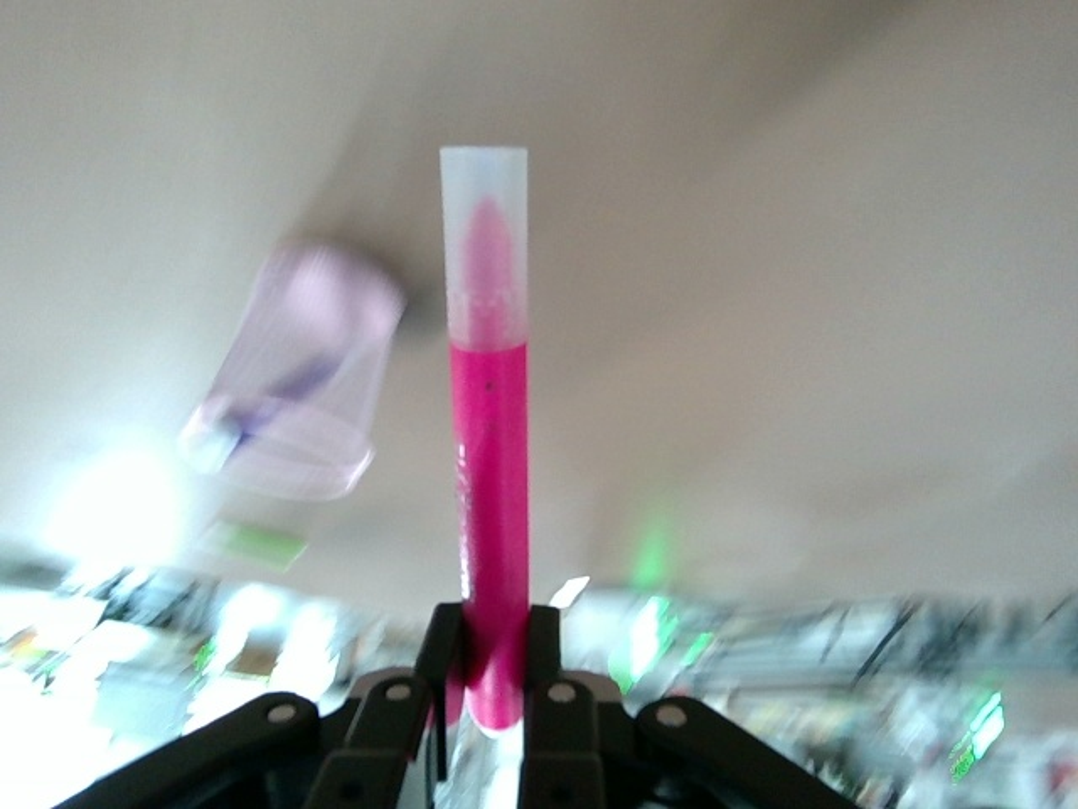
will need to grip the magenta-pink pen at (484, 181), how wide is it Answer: 1.4 cm
